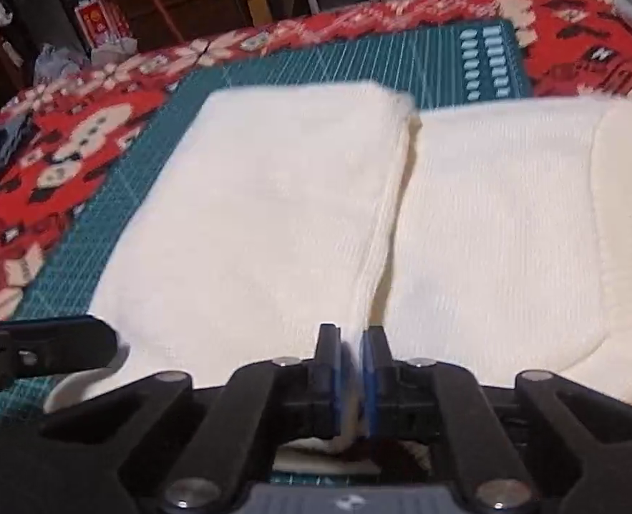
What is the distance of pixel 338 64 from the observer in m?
0.400

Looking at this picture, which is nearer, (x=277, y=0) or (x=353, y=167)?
(x=353, y=167)

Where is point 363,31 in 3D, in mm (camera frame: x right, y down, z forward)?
(42, -202, 447)

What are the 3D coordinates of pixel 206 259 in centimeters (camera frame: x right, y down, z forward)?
(-4.7, 0.1, 22.6)

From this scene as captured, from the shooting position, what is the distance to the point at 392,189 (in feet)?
0.732

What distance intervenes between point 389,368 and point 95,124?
0.449 m

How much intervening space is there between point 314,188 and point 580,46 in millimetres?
233

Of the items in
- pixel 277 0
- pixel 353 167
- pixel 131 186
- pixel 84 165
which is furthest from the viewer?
pixel 277 0

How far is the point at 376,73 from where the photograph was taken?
0.369 m

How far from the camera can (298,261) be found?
209 mm

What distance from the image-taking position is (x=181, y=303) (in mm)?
210

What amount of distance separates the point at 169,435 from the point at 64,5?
2.648 m

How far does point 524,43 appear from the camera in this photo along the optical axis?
13.65 inches

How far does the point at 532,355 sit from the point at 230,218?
141 mm

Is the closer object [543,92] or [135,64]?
[543,92]

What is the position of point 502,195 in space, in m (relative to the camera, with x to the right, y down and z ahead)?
(0.080, -0.026, 0.216)

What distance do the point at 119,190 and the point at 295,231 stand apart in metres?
0.185

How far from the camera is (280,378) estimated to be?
9.4 centimetres

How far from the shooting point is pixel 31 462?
56mm

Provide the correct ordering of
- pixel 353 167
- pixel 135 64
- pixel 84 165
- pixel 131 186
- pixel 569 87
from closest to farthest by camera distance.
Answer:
pixel 353 167 → pixel 569 87 → pixel 131 186 → pixel 84 165 → pixel 135 64

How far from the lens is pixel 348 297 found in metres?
0.185

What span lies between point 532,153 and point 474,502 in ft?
0.675

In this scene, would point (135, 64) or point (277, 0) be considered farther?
point (277, 0)
